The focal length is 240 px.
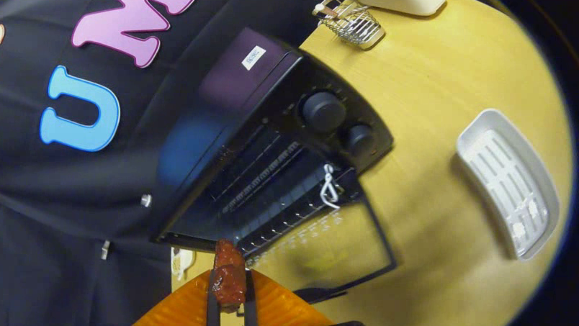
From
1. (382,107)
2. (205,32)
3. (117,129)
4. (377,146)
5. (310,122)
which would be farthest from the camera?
(117,129)

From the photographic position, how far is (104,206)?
0.746 meters

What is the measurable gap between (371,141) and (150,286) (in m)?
1.122

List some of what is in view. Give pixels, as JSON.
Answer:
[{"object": "open toaster oven", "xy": [280, 154]}, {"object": "food", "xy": [229, 275]}]

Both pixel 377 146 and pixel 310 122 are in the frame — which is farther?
pixel 377 146

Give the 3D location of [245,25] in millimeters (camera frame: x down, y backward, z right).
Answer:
(-445, -548, -93)

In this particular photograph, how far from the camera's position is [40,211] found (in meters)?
0.581

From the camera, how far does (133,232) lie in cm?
82.5

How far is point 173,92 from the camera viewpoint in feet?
1.996

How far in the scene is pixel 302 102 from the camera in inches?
7.32

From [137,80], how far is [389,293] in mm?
786

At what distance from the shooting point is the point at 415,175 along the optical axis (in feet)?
0.879

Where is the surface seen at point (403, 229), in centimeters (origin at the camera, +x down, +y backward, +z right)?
(8.7, -25.3, 14.4)

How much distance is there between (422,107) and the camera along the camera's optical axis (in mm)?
285

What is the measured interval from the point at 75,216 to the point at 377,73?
118.8 centimetres

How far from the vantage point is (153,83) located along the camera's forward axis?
0.566 meters

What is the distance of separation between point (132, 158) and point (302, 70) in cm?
76.9

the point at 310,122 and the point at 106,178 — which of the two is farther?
the point at 106,178
